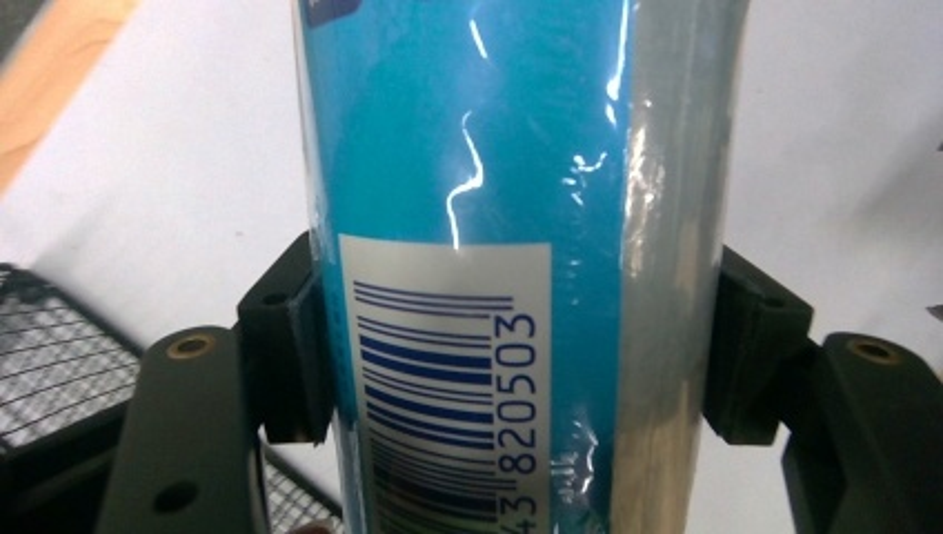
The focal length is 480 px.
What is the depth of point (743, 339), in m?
0.078
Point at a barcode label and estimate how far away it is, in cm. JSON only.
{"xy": [445, 390], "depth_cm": 6.7}
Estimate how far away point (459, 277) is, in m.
0.063
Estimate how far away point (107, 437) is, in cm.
6.7
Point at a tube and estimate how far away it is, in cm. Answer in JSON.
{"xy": [490, 223], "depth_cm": 6.0}
